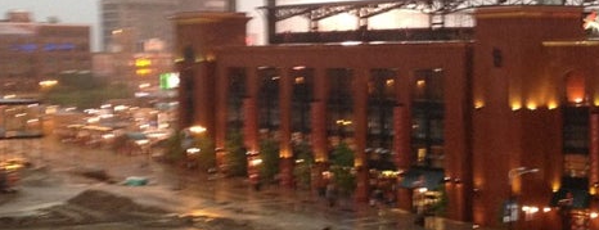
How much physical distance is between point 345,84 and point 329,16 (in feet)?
42.8

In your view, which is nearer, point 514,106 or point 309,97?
point 514,106

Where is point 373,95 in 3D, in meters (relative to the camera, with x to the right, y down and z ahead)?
(4.66, -1.22, 59.16)

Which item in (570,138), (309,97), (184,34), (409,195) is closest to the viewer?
(570,138)

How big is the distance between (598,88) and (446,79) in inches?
395

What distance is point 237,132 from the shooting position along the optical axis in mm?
72681

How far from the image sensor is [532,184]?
4724 cm

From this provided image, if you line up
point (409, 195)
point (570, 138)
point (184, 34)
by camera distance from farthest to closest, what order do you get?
point (184, 34), point (409, 195), point (570, 138)

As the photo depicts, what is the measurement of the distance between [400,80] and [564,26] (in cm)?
1154

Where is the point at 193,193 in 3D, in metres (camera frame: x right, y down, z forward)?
(-7.38, 5.47, 65.98)

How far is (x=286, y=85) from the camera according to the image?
6743 cm

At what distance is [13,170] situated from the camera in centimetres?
7679

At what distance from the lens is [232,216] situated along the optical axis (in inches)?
2192

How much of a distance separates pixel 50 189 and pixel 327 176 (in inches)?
892

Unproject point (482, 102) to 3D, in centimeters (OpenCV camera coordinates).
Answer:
(985, -69, 5019)

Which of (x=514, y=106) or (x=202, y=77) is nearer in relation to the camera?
(x=514, y=106)

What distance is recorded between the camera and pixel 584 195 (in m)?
45.5

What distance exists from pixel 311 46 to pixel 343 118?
617 centimetres

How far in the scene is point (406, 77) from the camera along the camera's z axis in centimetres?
5573

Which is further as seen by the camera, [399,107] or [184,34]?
[184,34]

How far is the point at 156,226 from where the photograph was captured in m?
54.2

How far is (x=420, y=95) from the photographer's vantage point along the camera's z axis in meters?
55.2

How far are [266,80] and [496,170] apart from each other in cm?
2560
